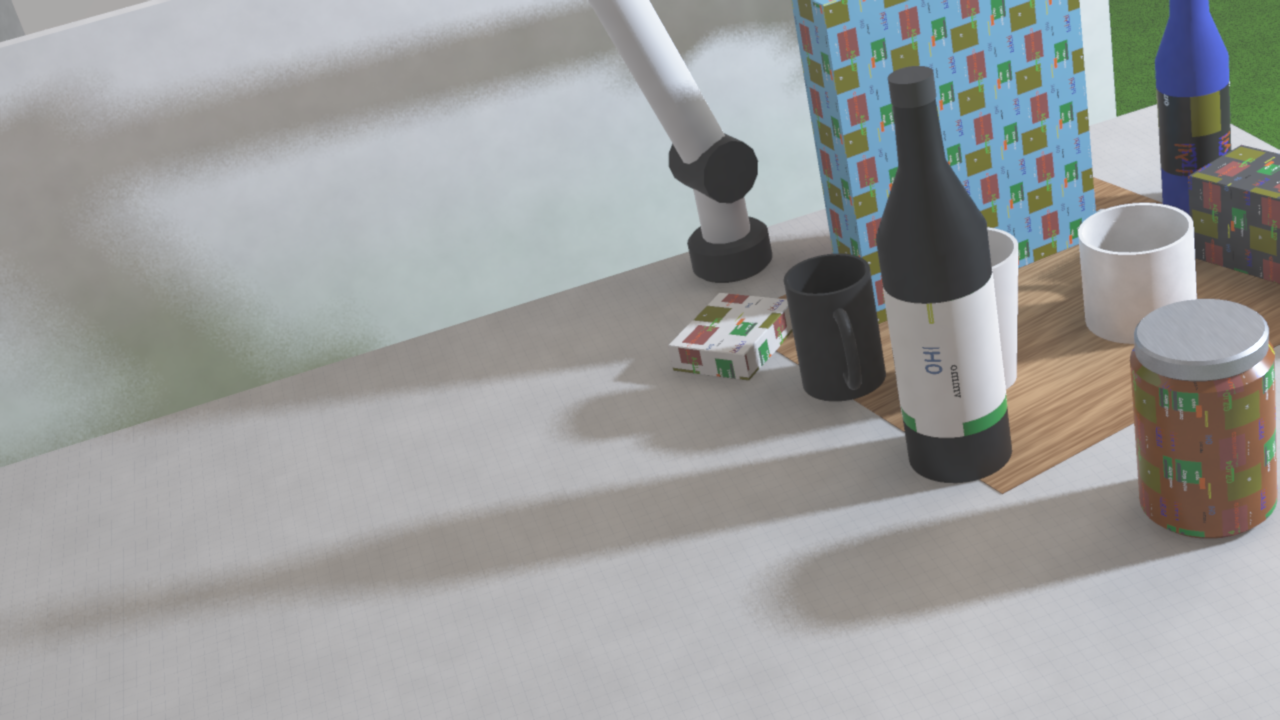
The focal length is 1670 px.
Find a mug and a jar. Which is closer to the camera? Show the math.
Mug: pixel (1136, 274), depth: about 128.7 cm
Jar: pixel (1205, 418), depth: about 104.6 cm
Comparison: 104.6 < 128.7
Answer: jar
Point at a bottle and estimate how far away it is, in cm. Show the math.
Pixel: (940, 300)
Endpoints: (882, 280), (991, 268)
Size in the image = sqrt((991 - 882)^2 + (280 - 268)^2) = 110 px
Real size: about 7.3 cm
Depth = focal length * real size / size in the image = 1670 * 7.3 / 110 = 110.8 cm
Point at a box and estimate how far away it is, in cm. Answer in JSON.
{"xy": [732, 336], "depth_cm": 140.7}
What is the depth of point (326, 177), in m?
1.660
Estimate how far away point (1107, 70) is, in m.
1.847
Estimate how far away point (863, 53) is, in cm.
131.5
